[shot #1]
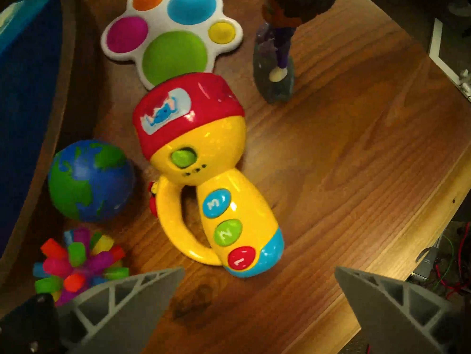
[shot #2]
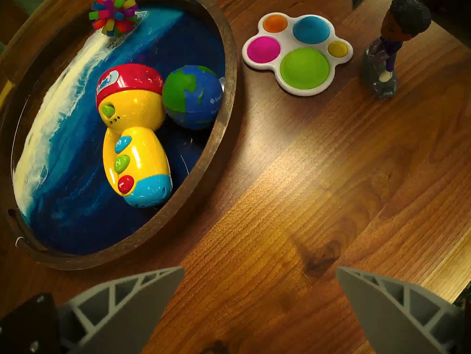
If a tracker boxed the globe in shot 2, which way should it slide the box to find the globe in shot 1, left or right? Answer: Left.
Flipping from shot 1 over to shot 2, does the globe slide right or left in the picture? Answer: Right.
